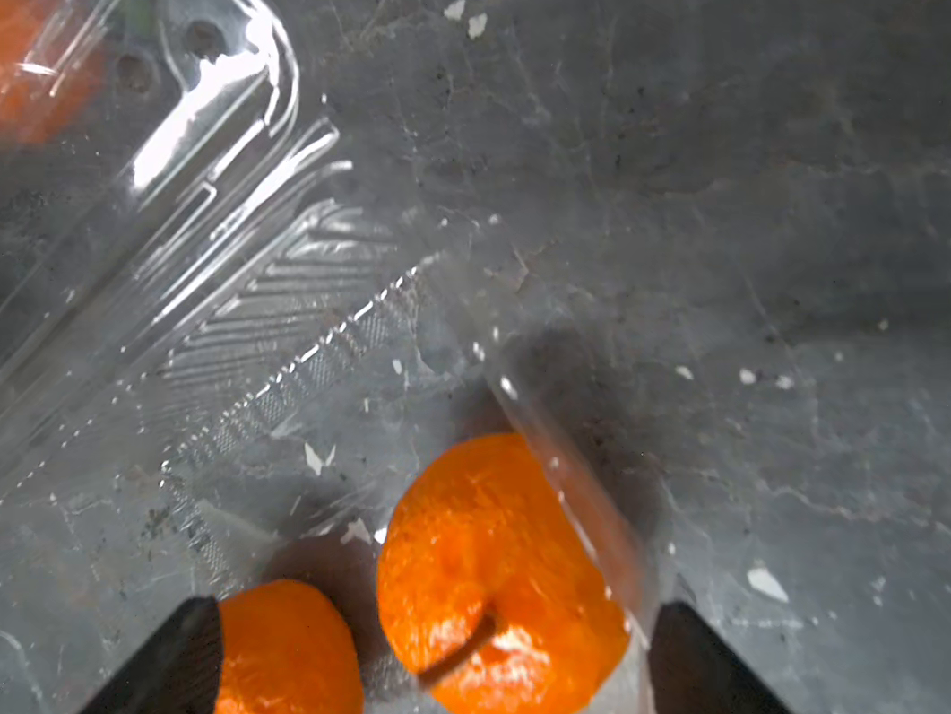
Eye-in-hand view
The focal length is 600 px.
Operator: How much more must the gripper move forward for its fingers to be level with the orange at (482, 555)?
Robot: That'd be 2.8 cm.
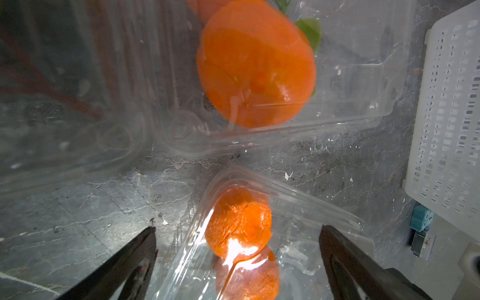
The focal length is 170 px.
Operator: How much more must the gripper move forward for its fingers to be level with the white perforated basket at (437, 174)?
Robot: That'd be 15.4 cm.
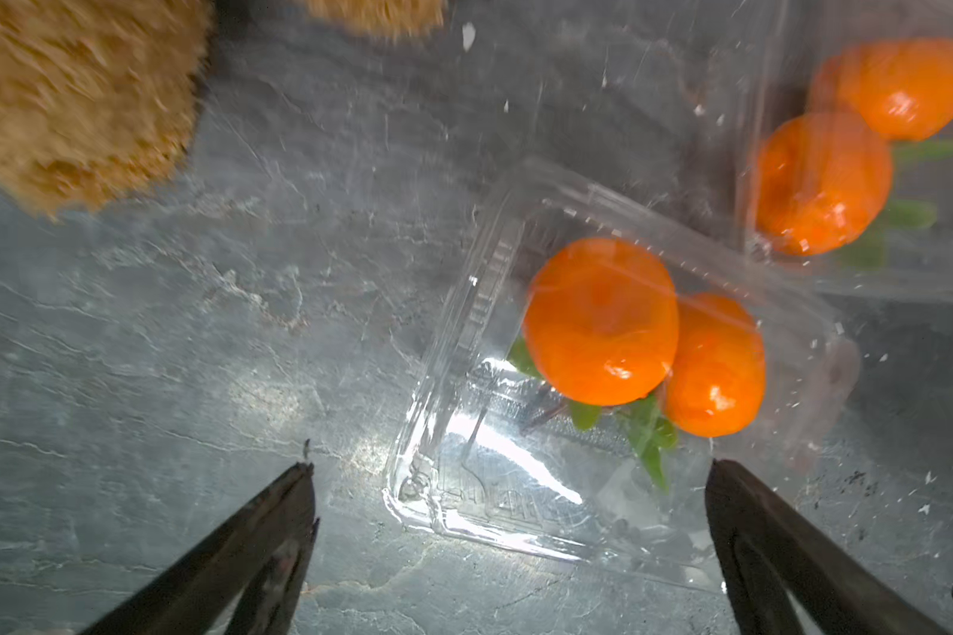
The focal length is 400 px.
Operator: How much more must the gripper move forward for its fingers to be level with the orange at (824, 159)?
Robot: That'd be 12.2 cm.
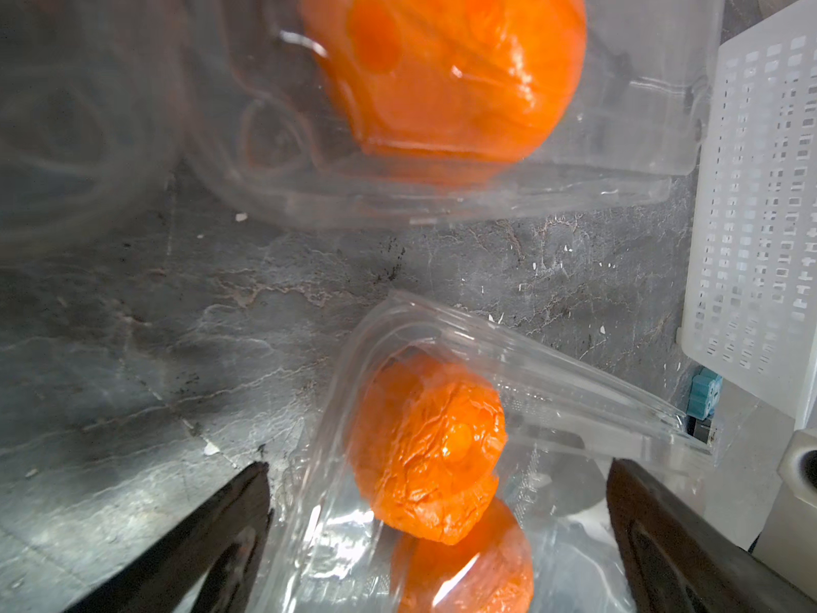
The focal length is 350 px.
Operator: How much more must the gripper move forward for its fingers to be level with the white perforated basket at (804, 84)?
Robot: That'd be 22.0 cm.
